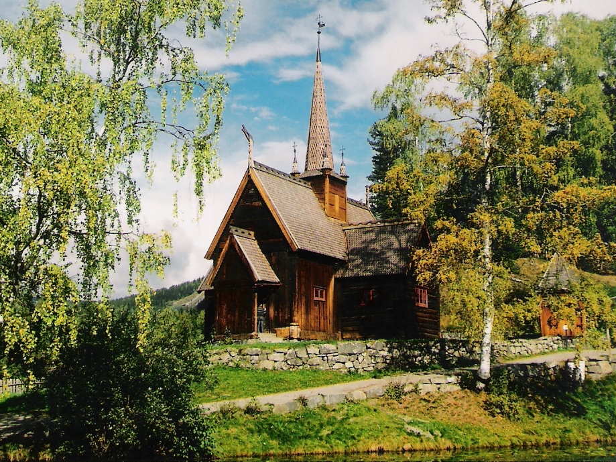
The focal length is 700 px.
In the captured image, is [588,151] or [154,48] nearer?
[154,48]

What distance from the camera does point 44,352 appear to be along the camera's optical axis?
55.0ft

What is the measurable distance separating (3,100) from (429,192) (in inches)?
609

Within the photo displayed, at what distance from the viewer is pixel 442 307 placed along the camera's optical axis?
128ft

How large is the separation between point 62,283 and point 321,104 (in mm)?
25669

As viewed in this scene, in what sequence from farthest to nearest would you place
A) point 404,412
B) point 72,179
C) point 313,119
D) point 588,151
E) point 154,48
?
point 588,151, point 313,119, point 404,412, point 154,48, point 72,179

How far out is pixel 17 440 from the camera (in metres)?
17.8

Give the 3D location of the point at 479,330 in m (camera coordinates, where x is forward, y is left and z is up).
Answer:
(24.62, -6.05, -3.50)

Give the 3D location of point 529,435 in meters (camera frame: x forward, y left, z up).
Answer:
(22.37, -7.10, -6.55)

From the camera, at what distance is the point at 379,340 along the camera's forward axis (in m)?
28.4

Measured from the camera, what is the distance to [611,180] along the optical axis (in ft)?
176

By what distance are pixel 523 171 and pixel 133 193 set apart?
52.1 ft

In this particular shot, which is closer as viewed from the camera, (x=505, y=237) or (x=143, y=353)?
(x=143, y=353)

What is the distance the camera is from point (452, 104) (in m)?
26.3

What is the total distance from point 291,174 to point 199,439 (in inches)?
910

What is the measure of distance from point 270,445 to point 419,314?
53.7 ft

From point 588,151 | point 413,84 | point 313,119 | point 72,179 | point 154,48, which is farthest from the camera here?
point 588,151

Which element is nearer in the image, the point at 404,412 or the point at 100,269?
the point at 100,269

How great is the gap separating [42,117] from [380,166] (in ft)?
148

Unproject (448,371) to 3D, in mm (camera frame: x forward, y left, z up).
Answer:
(27164, -5453, -5480)

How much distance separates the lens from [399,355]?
2866 centimetres

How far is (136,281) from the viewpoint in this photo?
50.9ft

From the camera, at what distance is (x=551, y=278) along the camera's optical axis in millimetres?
39331
